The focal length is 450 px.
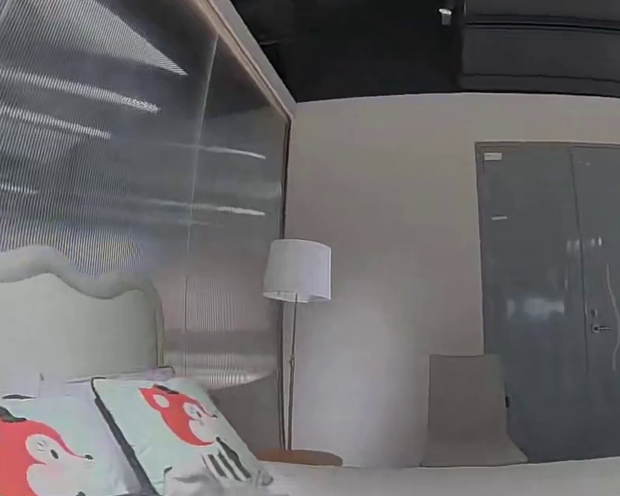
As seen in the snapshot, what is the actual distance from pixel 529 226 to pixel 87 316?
2.669 meters

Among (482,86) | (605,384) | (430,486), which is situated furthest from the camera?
(482,86)

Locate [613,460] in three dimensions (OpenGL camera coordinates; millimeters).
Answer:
(904, -654, -1047)

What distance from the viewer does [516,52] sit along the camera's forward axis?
2627 millimetres

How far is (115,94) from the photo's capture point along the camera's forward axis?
1567mm

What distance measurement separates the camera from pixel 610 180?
8.842 ft

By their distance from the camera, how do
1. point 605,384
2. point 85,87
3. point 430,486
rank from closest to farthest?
point 430,486 → point 85,87 → point 605,384

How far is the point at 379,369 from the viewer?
9.434ft

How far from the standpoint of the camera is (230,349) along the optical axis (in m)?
2.392

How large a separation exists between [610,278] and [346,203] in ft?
6.346

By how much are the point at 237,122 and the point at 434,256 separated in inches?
60.63

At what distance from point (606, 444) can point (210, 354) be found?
2579mm

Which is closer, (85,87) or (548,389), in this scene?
(85,87)

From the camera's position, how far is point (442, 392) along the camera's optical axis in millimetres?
2019

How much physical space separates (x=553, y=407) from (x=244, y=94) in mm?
2833

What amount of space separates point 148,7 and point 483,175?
2.353 metres

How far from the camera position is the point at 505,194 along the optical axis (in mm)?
2898

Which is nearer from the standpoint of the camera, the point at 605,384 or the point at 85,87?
the point at 85,87

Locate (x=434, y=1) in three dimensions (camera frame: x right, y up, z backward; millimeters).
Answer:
(928, 2109, -3355)

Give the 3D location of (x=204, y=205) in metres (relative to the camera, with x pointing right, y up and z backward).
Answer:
(-0.532, 0.215, -2.237)

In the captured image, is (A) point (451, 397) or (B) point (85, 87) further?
(A) point (451, 397)

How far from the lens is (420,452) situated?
2682 millimetres

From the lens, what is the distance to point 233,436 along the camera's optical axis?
1194mm
